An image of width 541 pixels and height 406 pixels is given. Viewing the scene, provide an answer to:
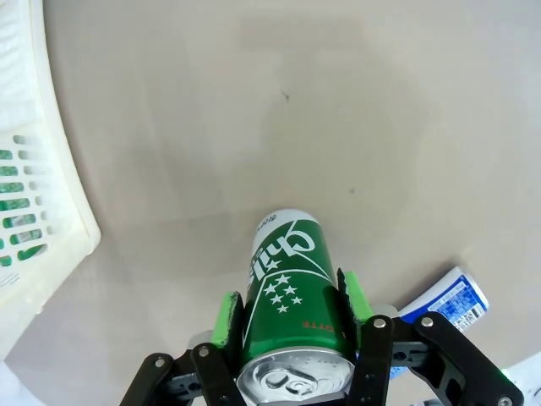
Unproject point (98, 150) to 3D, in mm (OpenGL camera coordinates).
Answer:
(-137, 52, -204)

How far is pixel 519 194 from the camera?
0.22 m

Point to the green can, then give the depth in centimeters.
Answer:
(292,288), 12.6 centimeters

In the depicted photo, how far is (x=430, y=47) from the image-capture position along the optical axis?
0.564 ft

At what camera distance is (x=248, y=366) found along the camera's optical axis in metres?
0.10

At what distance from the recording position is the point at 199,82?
18.5cm

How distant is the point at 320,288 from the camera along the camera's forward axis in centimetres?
12.8

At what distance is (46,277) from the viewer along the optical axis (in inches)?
6.49

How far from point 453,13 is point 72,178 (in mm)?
313

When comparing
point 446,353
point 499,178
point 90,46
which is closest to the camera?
point 446,353

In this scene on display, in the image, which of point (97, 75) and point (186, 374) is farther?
point (97, 75)

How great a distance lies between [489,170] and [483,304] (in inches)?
4.46

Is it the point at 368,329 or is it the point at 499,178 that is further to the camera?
the point at 499,178

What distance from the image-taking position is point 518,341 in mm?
302

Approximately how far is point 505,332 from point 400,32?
14.26 inches

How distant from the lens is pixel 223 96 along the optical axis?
190mm

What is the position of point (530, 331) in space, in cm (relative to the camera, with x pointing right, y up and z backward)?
(35.2, -15.8, -29.6)

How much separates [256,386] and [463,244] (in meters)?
0.22
